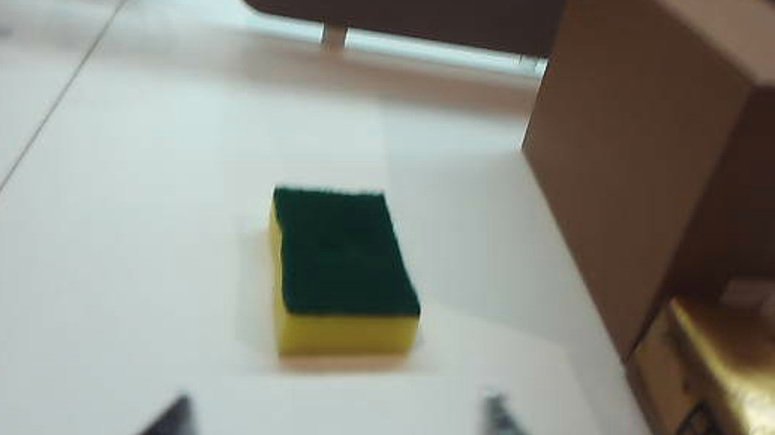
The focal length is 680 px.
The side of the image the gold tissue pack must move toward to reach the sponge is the left.
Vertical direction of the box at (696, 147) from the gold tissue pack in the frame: up
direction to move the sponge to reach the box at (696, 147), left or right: right
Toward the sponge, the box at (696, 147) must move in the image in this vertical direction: down.
